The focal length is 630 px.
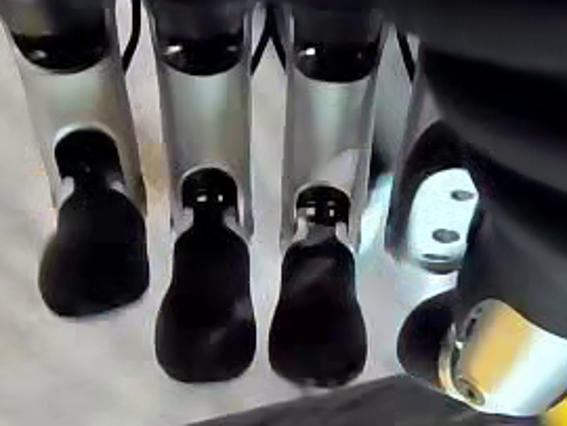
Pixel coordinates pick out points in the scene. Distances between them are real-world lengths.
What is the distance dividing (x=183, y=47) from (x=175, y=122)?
0.02 metres

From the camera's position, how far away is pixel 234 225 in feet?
0.47

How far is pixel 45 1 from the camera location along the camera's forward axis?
0.332ft

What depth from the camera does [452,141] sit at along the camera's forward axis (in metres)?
0.11

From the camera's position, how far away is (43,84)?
122 millimetres

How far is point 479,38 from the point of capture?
5.7 cm

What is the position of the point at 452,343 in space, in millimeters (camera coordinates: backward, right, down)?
(-97, 27, 21)

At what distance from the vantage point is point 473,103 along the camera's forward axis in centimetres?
6.2

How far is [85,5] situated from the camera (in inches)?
4.14

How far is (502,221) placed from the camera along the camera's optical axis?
2.73 inches

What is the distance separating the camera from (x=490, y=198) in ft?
0.23

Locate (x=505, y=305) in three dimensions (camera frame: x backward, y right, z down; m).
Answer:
(-0.079, 0.028, 0.012)

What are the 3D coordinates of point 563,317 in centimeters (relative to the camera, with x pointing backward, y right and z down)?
(-7.3, 3.4, 1.3)

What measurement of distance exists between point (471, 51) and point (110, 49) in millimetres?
81
